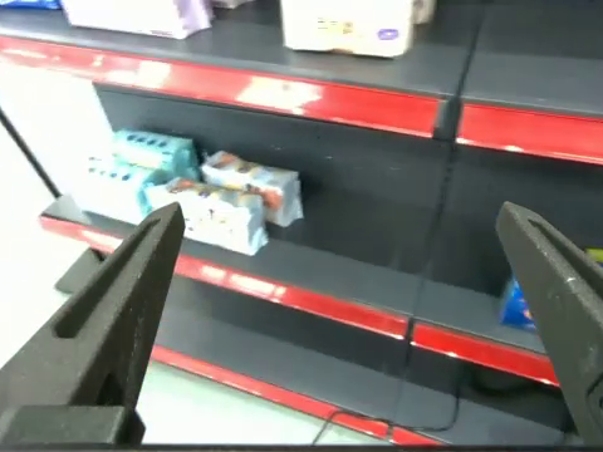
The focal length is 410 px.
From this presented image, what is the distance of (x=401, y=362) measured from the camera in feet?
3.280

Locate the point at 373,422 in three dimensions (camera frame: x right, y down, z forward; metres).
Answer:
(0.165, 0.447, 0.923)

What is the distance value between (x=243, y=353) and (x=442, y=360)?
0.497m

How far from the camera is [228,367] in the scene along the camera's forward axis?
1014 millimetres

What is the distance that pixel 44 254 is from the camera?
62.40 inches

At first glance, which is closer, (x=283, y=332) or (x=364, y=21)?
(x=364, y=21)

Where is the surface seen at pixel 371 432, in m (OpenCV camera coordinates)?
(0.163, 0.481, 0.942)

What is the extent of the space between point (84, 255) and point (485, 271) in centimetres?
137.5

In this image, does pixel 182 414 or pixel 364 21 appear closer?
pixel 364 21

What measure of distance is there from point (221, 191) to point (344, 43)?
0.403 metres

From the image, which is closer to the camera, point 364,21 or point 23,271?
point 364,21

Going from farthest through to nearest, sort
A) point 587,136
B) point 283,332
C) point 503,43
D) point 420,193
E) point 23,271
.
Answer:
point 23,271
point 283,332
point 420,193
point 503,43
point 587,136

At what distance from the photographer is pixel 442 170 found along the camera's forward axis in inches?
31.32

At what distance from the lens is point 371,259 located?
0.778 meters

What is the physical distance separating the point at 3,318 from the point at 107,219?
0.793 m

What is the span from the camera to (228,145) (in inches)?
37.93

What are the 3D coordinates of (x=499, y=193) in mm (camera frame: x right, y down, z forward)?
(381, -61, 779)

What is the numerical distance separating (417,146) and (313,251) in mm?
284

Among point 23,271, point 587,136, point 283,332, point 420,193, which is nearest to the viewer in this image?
point 587,136

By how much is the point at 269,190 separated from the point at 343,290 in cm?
24.4

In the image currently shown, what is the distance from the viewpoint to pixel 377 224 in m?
0.843

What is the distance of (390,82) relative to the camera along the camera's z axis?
43.6 cm

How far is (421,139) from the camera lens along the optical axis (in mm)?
769
